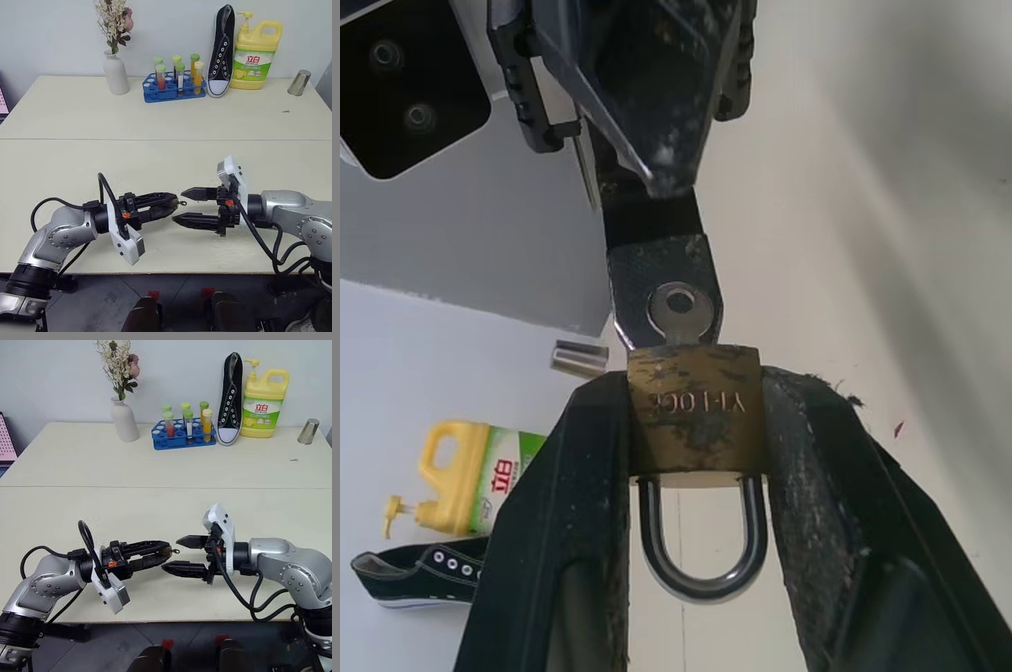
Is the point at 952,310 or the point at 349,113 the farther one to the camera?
the point at 952,310

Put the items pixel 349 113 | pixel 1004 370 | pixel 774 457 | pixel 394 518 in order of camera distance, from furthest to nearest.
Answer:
1. pixel 394 518
2. pixel 1004 370
3. pixel 349 113
4. pixel 774 457

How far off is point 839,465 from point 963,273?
0.521ft

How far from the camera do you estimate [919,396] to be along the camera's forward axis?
0.206 metres

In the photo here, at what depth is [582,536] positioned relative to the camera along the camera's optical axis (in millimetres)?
60

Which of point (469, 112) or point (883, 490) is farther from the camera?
point (469, 112)

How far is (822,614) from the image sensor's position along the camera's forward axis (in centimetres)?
6.7

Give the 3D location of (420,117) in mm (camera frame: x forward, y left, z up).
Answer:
(146, 70, 60)

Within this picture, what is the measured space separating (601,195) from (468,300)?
0.761 metres

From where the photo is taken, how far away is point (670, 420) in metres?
0.089

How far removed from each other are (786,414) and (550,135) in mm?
101

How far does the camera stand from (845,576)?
62 mm

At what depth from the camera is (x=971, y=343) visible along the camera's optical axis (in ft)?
0.616

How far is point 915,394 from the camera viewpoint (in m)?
0.209

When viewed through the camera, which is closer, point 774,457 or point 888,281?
point 774,457

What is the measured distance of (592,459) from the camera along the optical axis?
69 mm

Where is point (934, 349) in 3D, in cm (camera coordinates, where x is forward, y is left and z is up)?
(20.4, -9.3, -0.5)

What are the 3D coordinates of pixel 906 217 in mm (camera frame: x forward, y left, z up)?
(236, -97, 50)

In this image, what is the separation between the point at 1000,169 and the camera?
0.633ft

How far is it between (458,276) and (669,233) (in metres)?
0.752

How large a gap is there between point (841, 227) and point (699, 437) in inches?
8.68

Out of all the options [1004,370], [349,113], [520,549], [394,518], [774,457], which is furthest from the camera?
[394,518]
